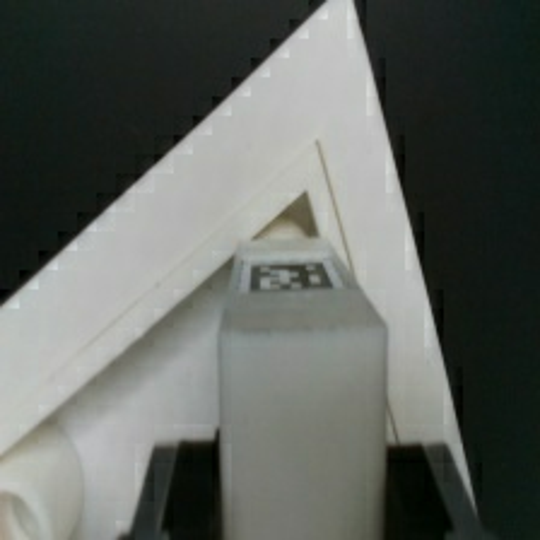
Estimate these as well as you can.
The surface at (61, 30) lies at a distance from the surface at (75, 389) of about 0.08 metres.
As for the surface at (112, 220) and the surface at (464, 32), the farther away is the surface at (464, 32).
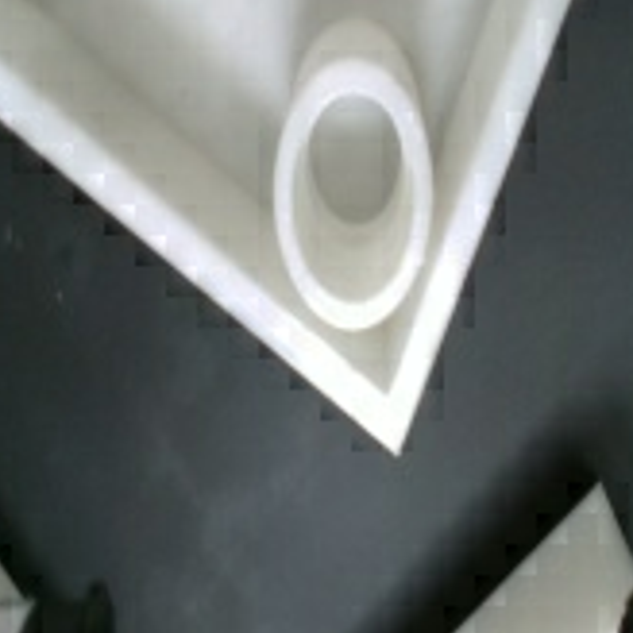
The surface at (268, 619) lies at a distance from the surface at (534, 557) of about 0.08 metres.
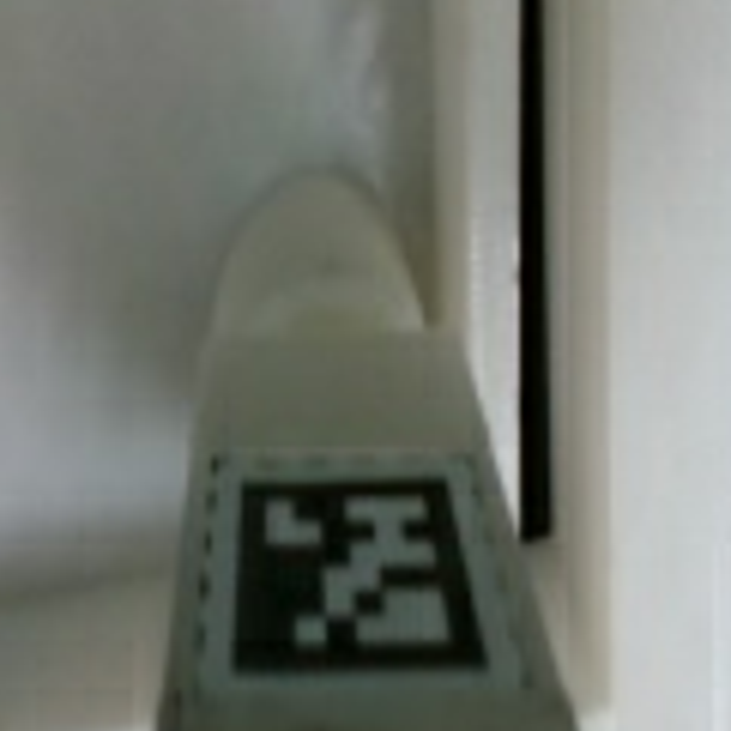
The surface at (564, 190) lies at a distance from the surface at (214, 214) of about 0.04 metres.
